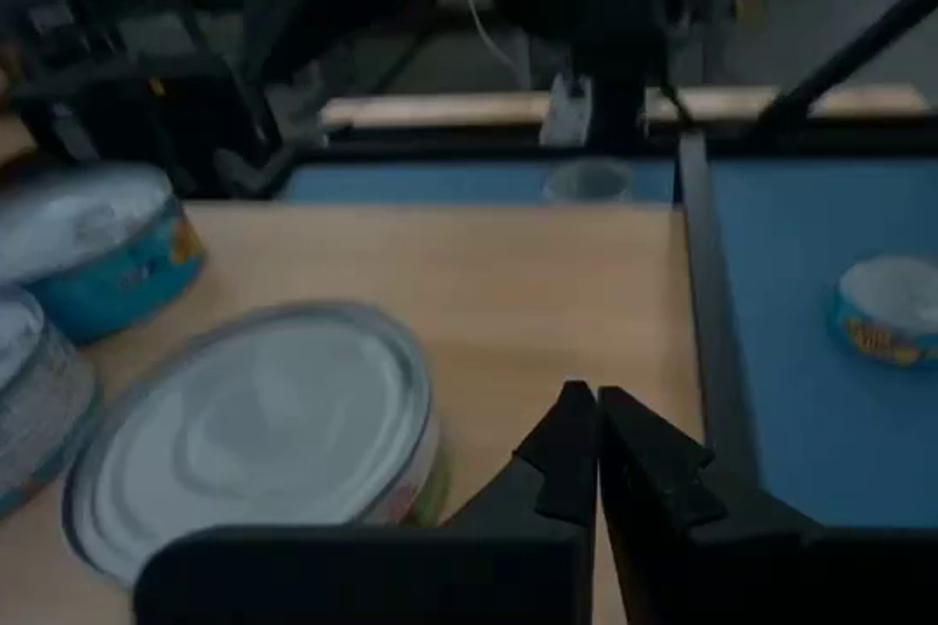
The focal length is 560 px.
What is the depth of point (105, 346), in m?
0.216
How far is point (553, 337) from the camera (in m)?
0.197
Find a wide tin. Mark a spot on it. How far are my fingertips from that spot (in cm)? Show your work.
Where the fingertips would meet: pixel (604, 415), depth ≈ 11.0 cm
Wide tin: pixel (254, 441), depth ≈ 13.5 cm
Ahead = object depth - fingertip depth = 13.5 - 11.0 = 2.5 cm
Right of the fingertips ≈ -8.2 cm
Down from the fingertips ≈ 1.1 cm
Straight-line distance = sqrt(ahead^2 + right^2 + down^2) = sqrt(2.5^2 + (-8.2)^2 + 1.1^2) = 8.6 cm
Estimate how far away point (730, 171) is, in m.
0.567
